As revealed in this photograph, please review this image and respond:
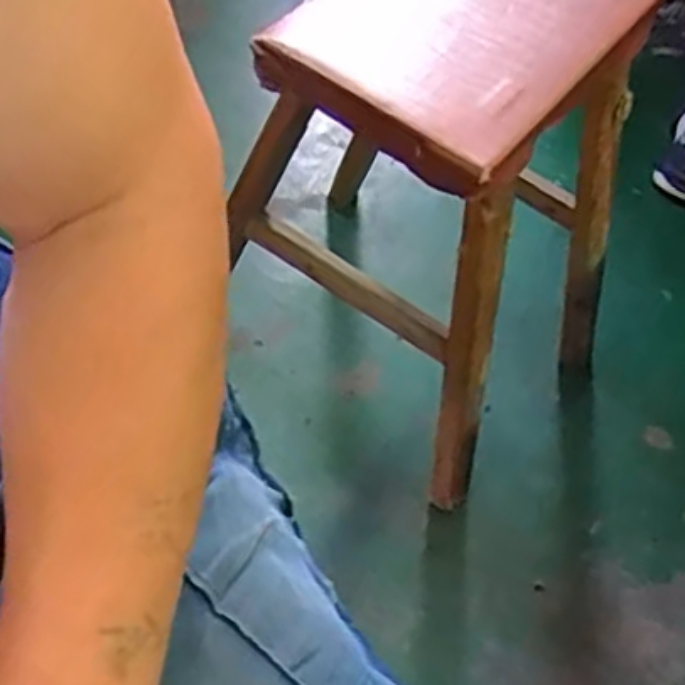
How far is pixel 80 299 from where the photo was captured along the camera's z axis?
0.341 m

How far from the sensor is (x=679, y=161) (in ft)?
4.486

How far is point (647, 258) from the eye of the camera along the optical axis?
4.379ft

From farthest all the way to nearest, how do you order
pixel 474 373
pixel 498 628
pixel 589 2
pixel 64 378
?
pixel 498 628 → pixel 474 373 → pixel 589 2 → pixel 64 378

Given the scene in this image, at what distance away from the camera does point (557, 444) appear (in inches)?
45.49

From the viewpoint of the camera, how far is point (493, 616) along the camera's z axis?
103.9cm

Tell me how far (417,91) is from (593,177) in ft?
1.119

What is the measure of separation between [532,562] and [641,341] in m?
0.387

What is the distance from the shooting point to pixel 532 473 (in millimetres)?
1129

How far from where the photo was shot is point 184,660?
1.414 feet

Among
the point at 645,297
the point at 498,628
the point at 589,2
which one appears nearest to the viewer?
the point at 589,2

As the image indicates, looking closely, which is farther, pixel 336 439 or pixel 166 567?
pixel 336 439

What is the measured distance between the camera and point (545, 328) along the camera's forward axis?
1.282m

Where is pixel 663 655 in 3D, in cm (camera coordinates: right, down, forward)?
(33.7, 32.5, 103.9)

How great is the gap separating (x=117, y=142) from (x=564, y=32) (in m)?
0.584

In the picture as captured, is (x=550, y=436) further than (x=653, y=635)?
Yes

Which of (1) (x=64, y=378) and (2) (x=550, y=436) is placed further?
(2) (x=550, y=436)

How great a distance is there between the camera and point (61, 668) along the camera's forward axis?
347mm

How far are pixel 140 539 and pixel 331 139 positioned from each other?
1060 millimetres

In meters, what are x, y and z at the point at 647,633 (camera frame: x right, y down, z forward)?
(0.324, 0.307, 1.051)

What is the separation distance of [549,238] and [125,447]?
947 mm

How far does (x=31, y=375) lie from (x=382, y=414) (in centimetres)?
80.7

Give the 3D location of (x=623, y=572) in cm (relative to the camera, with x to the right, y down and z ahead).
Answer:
(31.1, 25.2, 108.7)
